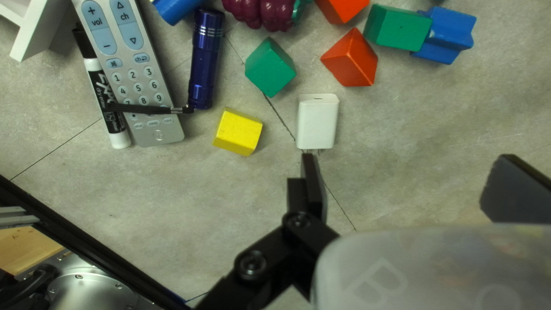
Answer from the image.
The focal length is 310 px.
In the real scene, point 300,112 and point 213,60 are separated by 95 mm, point to point.
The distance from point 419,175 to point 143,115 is 324 mm.
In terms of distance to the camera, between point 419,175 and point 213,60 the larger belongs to point 419,175.
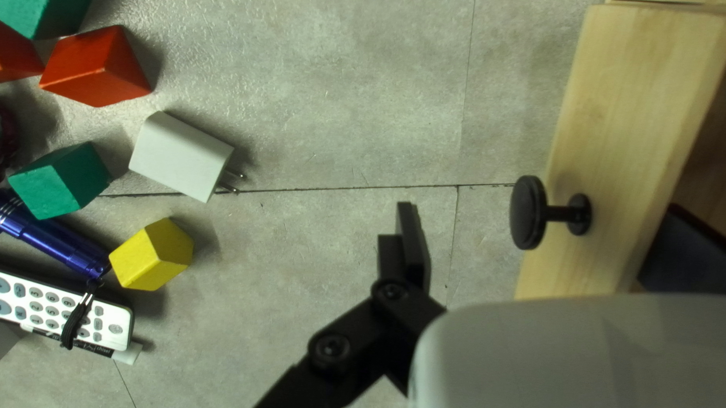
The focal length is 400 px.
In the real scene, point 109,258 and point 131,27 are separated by 158 mm, point to point.
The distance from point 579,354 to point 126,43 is 277 mm.
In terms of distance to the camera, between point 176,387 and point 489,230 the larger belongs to point 176,387.
